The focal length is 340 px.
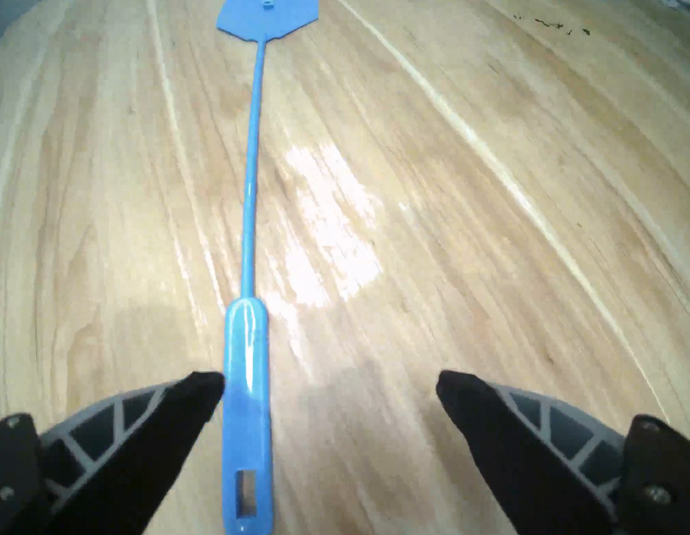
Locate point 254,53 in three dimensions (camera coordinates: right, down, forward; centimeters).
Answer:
(-8.1, -19.4, 29.0)

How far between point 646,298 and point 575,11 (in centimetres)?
41.7

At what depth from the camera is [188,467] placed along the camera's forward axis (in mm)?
140

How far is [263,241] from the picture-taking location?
19.7 cm

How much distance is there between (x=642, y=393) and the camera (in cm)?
15.4

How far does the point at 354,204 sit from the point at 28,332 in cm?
21.6

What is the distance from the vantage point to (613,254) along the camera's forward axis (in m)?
0.19

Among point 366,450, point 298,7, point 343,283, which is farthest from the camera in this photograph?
point 298,7

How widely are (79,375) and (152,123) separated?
7.66 inches

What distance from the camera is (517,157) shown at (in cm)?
22.9

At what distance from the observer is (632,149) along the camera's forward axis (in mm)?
240

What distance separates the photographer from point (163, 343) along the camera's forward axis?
167 mm

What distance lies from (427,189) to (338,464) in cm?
16.6

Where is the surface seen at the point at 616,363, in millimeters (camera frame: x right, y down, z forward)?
(147, 50, 162)

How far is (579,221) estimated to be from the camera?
205mm

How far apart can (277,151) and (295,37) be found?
155 mm

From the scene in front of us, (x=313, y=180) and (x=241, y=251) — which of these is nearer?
(x=241, y=251)

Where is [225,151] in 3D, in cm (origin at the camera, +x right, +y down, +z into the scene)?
(-8.3, -8.2, 23.2)

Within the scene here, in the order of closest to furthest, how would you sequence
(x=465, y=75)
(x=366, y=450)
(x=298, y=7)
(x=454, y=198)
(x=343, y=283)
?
(x=366, y=450) < (x=343, y=283) < (x=454, y=198) < (x=465, y=75) < (x=298, y=7)

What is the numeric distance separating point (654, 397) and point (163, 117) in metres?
0.38

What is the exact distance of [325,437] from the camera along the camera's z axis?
148mm

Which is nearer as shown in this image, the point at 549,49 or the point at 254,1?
the point at 549,49
